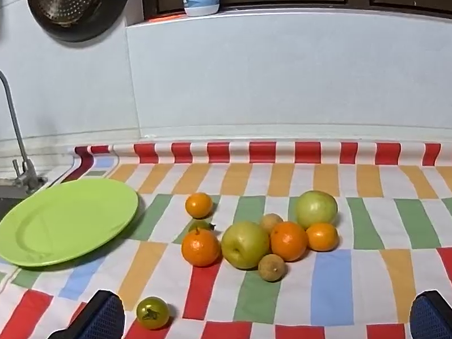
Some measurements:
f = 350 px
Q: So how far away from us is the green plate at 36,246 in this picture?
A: About 15.1 in
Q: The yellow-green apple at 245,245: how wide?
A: About 1.8 in
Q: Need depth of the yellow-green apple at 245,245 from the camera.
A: About 13.4 in
